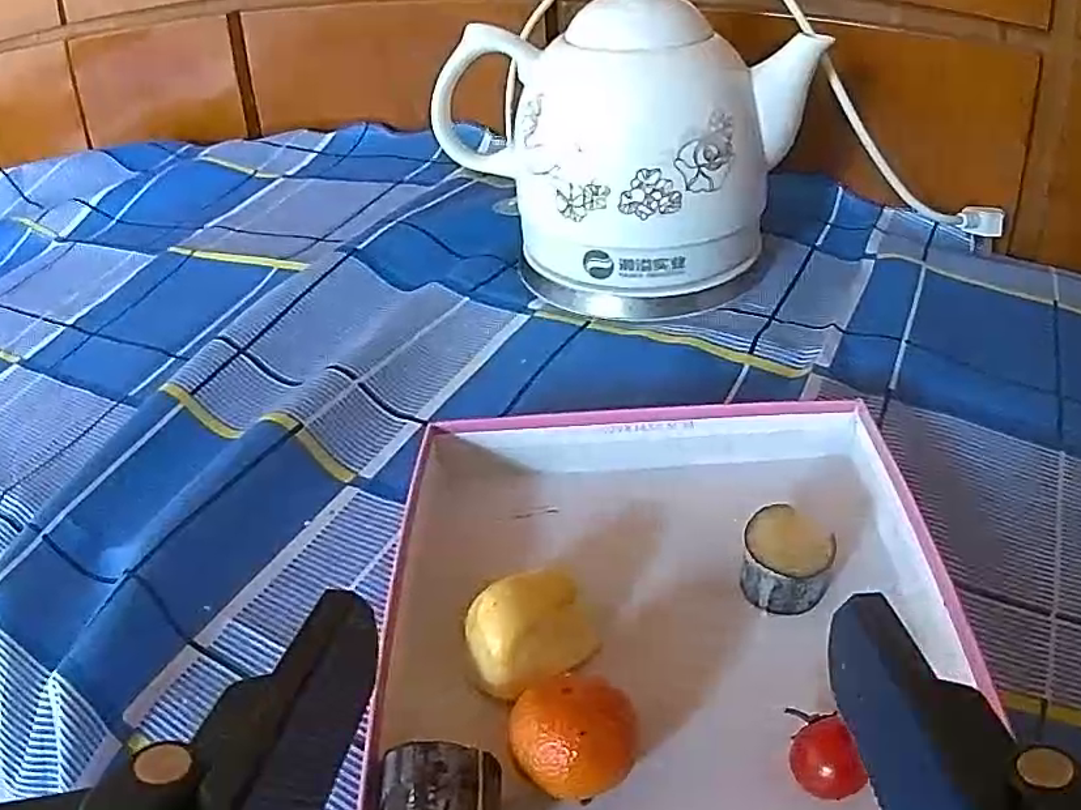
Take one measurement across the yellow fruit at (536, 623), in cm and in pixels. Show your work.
Actual size: about 4.2 cm
Edge pixels: (468, 656), (583, 602)
Size in the image = sqrt((583 - 468)^2 + (656 - 602)^2) = 127 px
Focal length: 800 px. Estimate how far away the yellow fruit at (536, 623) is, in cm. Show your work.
Distance from the camera = focal length * actual size / size in the image = 800 * 4.2 / 127 = 26.5 cm
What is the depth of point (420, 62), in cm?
66.5
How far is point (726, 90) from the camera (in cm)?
40.5
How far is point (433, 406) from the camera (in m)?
0.391
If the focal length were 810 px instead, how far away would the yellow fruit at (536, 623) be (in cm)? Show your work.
Distance from the camera = focal length * actual size / size in the image = 810 * 4.2 / 127 = 26.8 cm
